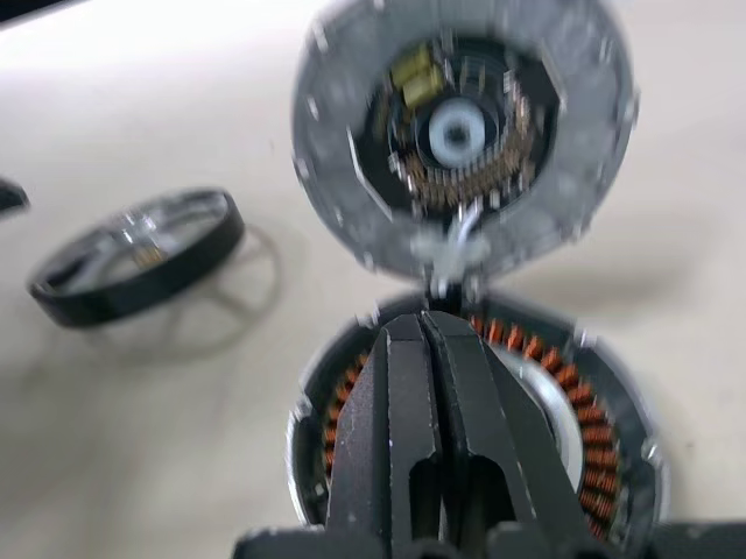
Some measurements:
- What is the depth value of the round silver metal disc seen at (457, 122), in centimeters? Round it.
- Estimated at 13 centimeters.
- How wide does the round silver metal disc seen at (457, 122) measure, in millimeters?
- About 16 millimeters, judging by the image.
